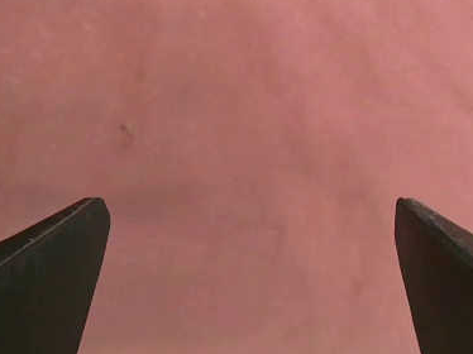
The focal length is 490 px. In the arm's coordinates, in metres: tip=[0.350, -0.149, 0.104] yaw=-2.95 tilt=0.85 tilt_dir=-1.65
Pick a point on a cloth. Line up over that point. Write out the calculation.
Cloth: at (249, 32)
Going straight down, the gripper lands at: (200, 172)
Gap right in the image ≈ 0.024 m
Gap up in the image ≈ 0.068 m
Image right, in the arm's axes = (cos(yaw), sin(yaw)) = (cos(-2.95), sin(-2.95)) = (-0.982, -0.190)
Image up, in the arm's axes = (-sin(yaw), cos(yaw)) = (0.190, -0.982)
Move = gap right × image right + gap up × image up = 0.024 × (-0.982, -0.190) + 0.068 × (0.190, -0.982) = (-0.011, -0.071) m
New position = tip + move = (0.350, -0.149) + (-0.011, -0.071) = (0.339, -0.220) m
Distance to move = √((-0.011)² + (-0.071)²) = 0.072 m
Lined up already (within 0.02 m)? 0.072 ≥ 0.02, so no
